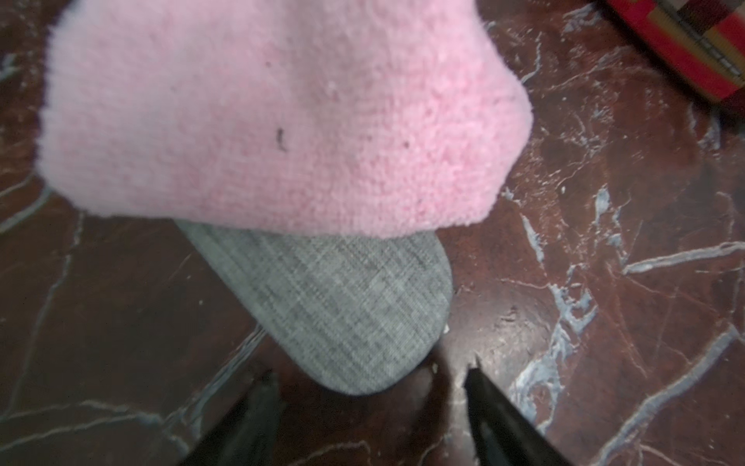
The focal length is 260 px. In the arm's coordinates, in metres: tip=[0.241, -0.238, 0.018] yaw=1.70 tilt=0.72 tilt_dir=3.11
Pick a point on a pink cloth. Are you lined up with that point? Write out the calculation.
Pink cloth: at (304, 117)
Going straight down, the gripper lands at: (369, 372)
Gap right in the picture ≈ -0.022 m
Gap up in the picture ≈ 0.062 m
Picture right, in the arm's axes = (cos(yaw), sin(yaw)) = (cos(1.70), sin(1.70)) = (-0.129, 0.992)
Picture up, in the arm's axes = (-sin(yaw), cos(yaw)) = (-0.992, -0.129)
Move = gap right * picture right + gap up * picture up = -0.022 * (-0.129, 0.992) + 0.062 * (-0.992, -0.129) = (-0.059, -0.030) m
Goal = tip + move = (0.241, -0.238) + (-0.059, -0.030) = (0.182, -0.268) m
Distance to move = sqrt((-0.059)^2 + (-0.030)^2) = 0.066 m
Lined up (within 0.02 m)? 0.066 >= 0.02, so no
